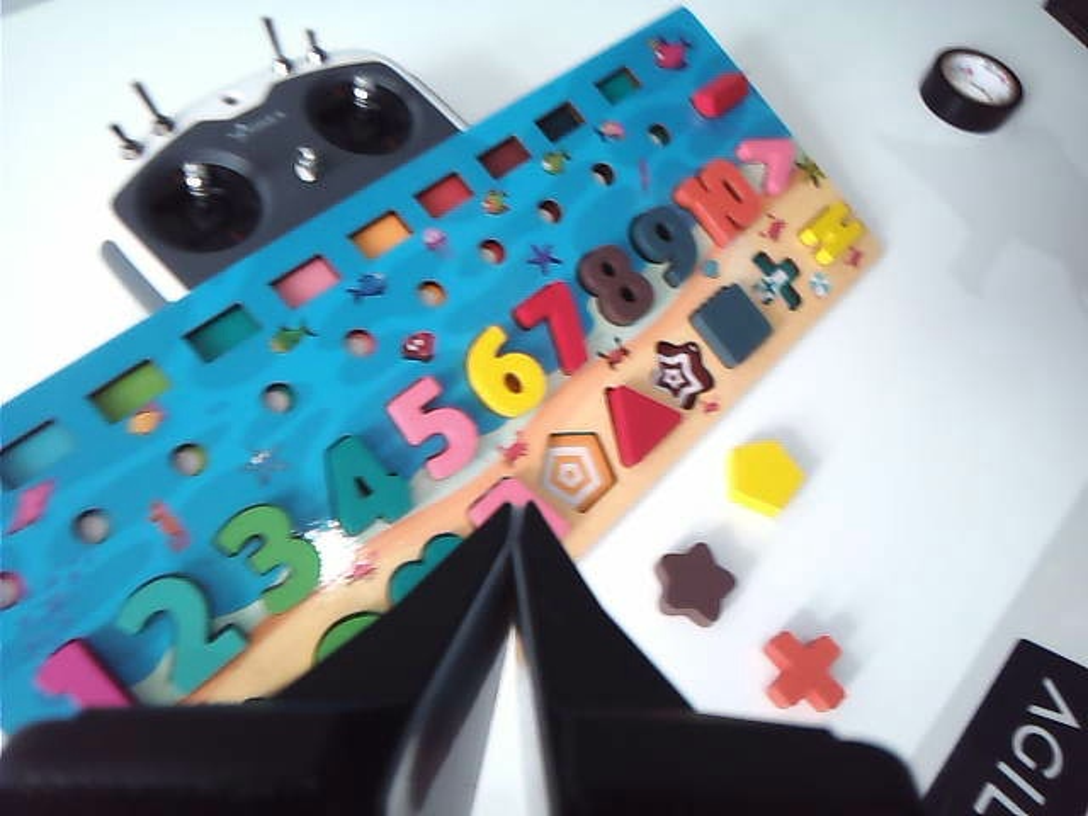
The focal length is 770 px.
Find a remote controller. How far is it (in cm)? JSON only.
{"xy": [257, 162], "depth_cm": 34.2}
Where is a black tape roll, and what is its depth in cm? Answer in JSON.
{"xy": [973, 87], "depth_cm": 51.9}
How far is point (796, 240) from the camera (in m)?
0.415
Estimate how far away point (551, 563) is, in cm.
11.1
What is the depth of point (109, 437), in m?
0.276
